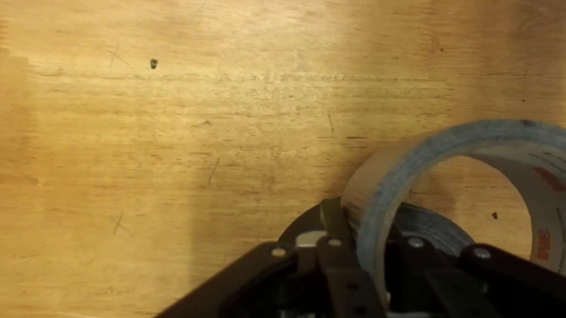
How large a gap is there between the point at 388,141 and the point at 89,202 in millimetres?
189

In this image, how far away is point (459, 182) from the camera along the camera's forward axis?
253mm

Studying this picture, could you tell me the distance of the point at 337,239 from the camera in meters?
0.13

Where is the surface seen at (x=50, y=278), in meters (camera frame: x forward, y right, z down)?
(0.240, -0.143, 0.074)

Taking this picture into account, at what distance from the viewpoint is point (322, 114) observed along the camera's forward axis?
24.7cm

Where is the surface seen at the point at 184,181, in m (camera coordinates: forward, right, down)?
(0.243, -0.061, 0.014)

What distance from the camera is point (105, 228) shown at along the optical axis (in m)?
0.24

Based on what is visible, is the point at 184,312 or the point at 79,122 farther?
the point at 79,122

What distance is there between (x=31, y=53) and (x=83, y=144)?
0.200 feet

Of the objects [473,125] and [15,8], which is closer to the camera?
[473,125]

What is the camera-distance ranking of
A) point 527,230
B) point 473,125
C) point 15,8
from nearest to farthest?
point 473,125, point 15,8, point 527,230

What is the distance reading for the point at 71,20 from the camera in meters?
0.24

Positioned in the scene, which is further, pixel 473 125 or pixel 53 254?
pixel 53 254

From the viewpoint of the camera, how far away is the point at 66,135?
23.9cm

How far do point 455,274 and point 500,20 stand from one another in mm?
211

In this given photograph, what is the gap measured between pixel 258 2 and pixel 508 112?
172 mm

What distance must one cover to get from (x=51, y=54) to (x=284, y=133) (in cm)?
14.6

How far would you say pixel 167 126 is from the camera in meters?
0.24

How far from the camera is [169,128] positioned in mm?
242

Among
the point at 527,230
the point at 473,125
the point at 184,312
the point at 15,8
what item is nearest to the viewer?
the point at 184,312

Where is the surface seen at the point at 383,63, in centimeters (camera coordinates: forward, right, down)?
(24.9, 6.2, -5.9)

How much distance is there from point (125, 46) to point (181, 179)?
8.6cm

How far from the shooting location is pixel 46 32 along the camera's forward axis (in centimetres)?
23.7
